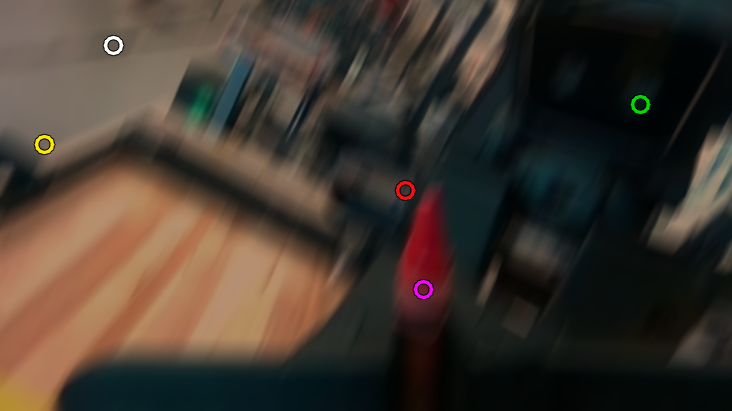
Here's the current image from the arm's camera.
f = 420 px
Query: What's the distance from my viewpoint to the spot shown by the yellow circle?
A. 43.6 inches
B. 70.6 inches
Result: B
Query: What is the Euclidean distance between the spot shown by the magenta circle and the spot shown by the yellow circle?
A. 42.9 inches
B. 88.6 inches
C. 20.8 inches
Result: B
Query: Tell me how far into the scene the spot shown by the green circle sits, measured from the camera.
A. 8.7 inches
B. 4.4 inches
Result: B
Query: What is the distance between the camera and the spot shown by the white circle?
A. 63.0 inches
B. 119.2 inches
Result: B
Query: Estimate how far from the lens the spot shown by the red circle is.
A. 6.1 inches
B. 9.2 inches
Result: A
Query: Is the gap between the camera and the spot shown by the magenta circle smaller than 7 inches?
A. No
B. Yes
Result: B
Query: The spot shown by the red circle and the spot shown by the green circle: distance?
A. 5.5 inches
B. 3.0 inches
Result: B
